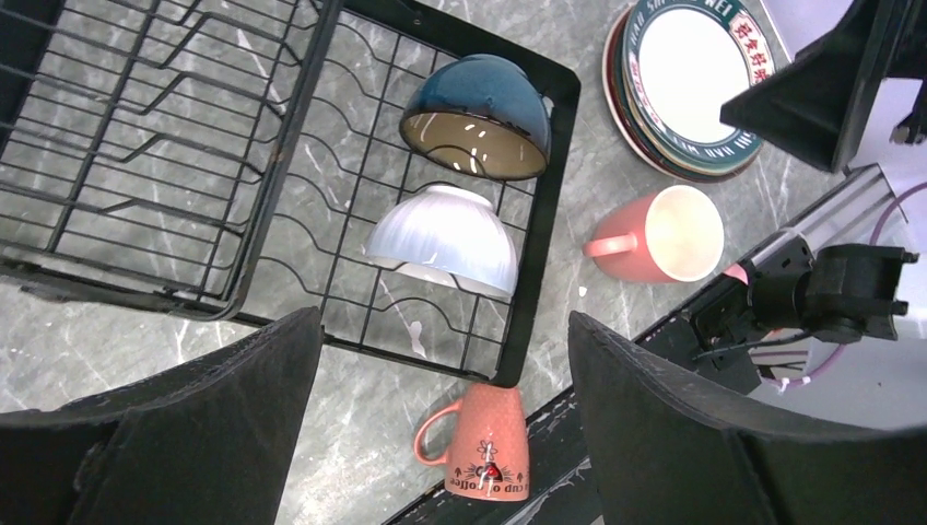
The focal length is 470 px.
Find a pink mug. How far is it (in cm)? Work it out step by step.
Location: (629, 245)
Edges: (653, 194), (653, 281)
Size in pixels = 281 - 194 = 87 px
Actual size ≈ 7.5 cm
Distance from the camera = focal length * actual size / size in pixels = 470 * 7.5 / 87 = 40.5 cm
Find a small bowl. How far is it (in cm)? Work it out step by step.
Location: (468, 112)
Edges: (414, 92), (550, 138)
Size in pixels = sqrt((550 - 414)^2 + (138 - 92)^2) = 144 px
Actual size ≈ 10.6 cm
Distance from the camera = focal length * actual size / size in pixels = 470 * 10.6 / 144 = 34.6 cm
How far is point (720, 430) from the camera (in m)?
0.062
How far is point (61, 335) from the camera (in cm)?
34.5
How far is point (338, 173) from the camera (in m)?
0.418
